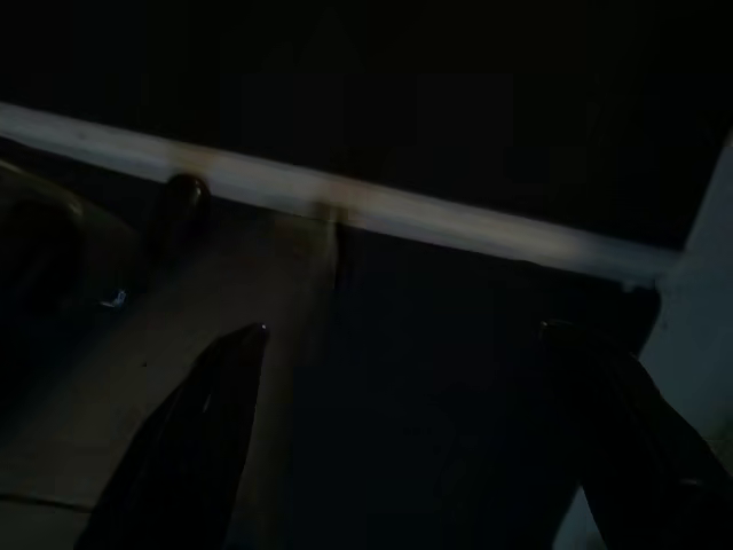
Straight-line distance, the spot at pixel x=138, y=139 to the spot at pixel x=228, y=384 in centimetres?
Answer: 62 cm
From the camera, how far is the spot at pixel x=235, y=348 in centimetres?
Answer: 9 cm
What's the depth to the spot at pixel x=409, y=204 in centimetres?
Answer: 63 cm
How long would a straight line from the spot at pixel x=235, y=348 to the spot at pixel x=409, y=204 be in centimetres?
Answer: 55 cm
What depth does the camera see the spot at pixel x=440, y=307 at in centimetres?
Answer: 64 cm
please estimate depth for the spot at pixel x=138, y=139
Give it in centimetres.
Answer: 61 cm
